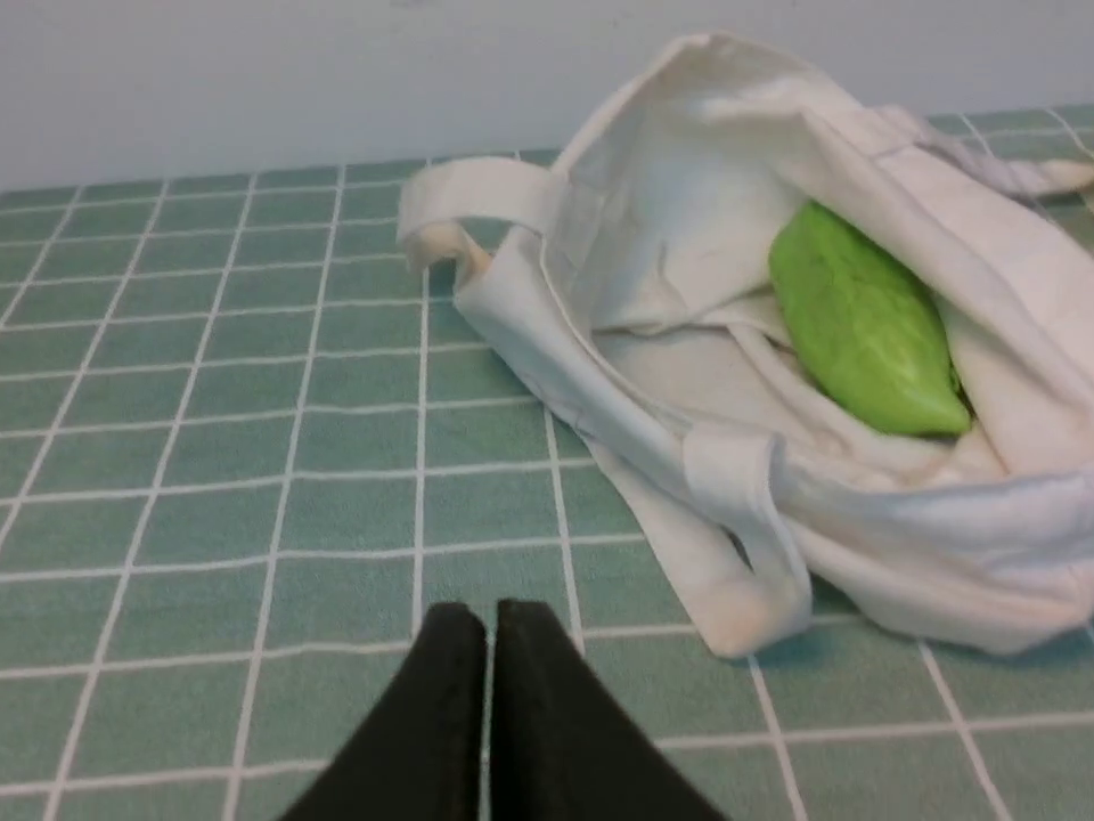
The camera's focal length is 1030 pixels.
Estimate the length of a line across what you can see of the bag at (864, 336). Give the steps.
Real size ≈ 22.3 cm
Opposite edges: (652, 65), (1086, 620)
Size in the image = √((1086 − 652)² + (620 − 65)²) = 705 px
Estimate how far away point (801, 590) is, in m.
0.259
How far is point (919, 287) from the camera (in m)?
0.343
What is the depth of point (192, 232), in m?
0.508
